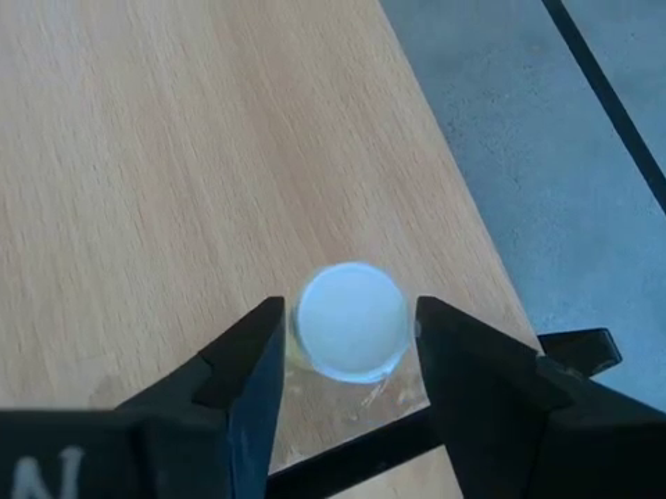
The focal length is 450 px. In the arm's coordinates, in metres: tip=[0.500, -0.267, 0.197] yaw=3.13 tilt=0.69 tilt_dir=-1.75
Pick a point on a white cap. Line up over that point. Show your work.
White cap: pixel (350, 313)
Going straight down, the gripper lands at: (345, 322)
Error right in the picture ~ -0.001 m
Error up in the picture ~ 0.001 m
Picture right, in the arm's axes = (cos(yaw), sin(yaw)) = (cos(3.13), sin(3.13)) = (-1.000, 0.012)
Picture up, in the arm's axes = (-sin(yaw), cos(yaw)) = (-0.012, -1.000)
Move = error right * picture right + error up * picture up = -0.001 * (-1.000, 0.012) + 0.001 * (-0.012, -1.000) = (0.001, -0.001) m
Goal = tip + move = (0.500, -0.267) + (0.001, -0.001) = (0.501, -0.268) m
Distance to move = sqrt(0.001**2 + (-0.001)**2) = 0.001 m
Already lined up (within 0.02 m)? 0.001 < 0.02, so yes
